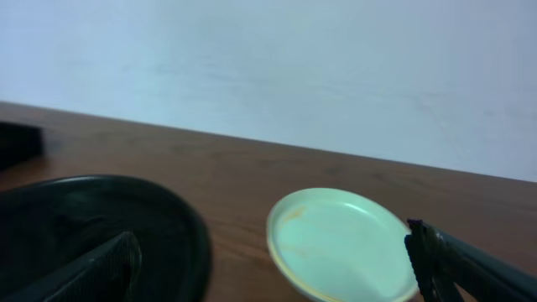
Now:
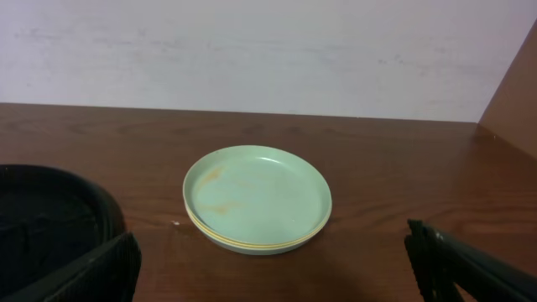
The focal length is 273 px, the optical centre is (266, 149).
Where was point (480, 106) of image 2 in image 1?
out of view
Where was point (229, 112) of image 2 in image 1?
[313, 149]
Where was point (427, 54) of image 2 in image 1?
out of view
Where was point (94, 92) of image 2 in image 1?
[196, 119]
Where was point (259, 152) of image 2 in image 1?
[344, 197]
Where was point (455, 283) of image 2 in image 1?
on the gripper
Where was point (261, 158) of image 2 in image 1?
[345, 203]
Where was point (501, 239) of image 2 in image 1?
out of view
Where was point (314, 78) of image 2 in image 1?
[407, 124]
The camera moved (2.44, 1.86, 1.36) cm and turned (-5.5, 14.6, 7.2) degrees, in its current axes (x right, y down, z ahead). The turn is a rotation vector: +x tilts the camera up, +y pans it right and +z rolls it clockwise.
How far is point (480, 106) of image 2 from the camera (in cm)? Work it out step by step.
Match in image 1: out of view, so can't triangulate
Depth by eye: about 61.6 cm
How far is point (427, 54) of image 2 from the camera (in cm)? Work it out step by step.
Match in image 1: out of view, so can't triangulate
Depth by eye: about 55.0 cm
